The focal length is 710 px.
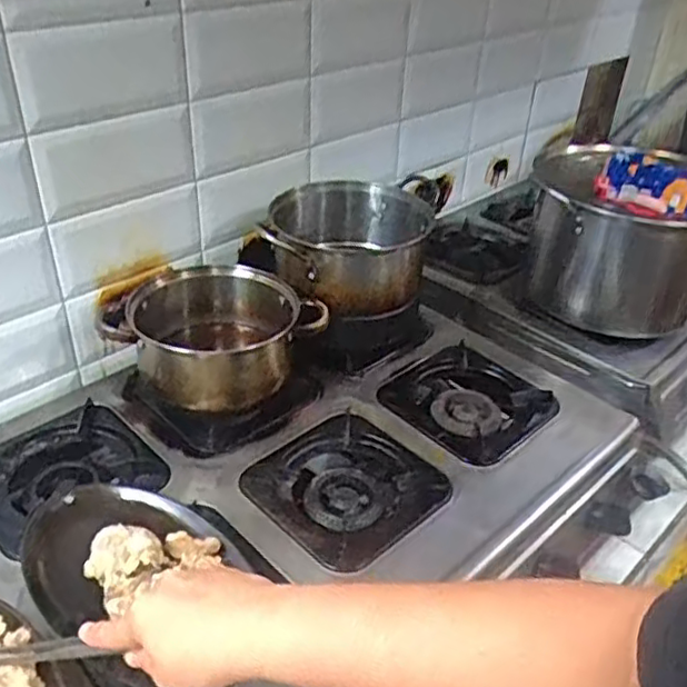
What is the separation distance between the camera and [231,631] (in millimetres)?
422

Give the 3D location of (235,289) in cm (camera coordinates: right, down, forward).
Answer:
(-13.6, -6.7, 88.5)

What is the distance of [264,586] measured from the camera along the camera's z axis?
44.4 cm

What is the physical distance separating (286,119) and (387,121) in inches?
8.36

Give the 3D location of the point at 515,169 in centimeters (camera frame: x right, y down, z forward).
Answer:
(36.7, -37.2, 151.1)

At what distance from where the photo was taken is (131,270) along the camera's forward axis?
0.901 m

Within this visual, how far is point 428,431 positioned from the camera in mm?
844

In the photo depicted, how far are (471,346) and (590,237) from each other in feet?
0.719

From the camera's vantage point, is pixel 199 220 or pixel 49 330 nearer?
pixel 49 330

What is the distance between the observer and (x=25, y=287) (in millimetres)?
821

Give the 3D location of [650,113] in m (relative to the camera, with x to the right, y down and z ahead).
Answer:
(0.503, -0.375, 1.156)

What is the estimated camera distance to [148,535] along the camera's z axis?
0.634 m

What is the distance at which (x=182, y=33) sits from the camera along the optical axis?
83.2 cm

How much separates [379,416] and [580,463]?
0.237 m

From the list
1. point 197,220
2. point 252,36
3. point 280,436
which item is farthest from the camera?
point 252,36

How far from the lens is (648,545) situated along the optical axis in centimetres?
84.2

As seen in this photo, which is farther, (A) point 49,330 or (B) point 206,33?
(B) point 206,33

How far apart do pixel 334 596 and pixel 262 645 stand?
0.164 feet

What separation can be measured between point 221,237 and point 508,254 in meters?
0.503

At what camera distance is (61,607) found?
0.576 m

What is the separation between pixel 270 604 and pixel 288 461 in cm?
36.7

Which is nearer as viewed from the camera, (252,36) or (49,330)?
(49,330)

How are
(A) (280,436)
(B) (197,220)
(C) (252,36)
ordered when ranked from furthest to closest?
(C) (252,36) > (B) (197,220) > (A) (280,436)
